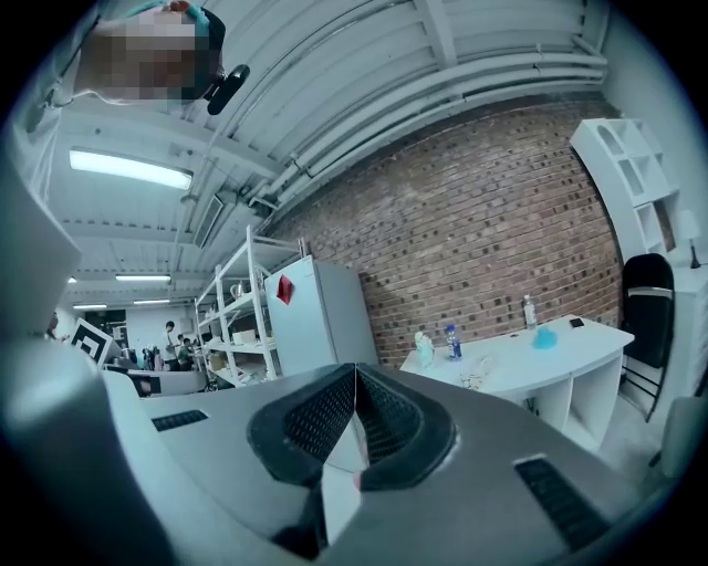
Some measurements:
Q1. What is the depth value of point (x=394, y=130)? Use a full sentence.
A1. In camera coordinates, point (x=394, y=130) has a depth of 1082 mm.

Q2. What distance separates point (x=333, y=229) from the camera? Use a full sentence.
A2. The distance from the camera to point (x=333, y=229) is 1578 mm.

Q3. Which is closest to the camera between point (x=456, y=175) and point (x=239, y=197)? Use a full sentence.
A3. In the depth comparison of point (x=456, y=175) and point (x=239, y=197), the closer one is point (x=456, y=175).

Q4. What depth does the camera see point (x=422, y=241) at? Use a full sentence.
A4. The depth at point (x=422, y=241) is 1162 mm.

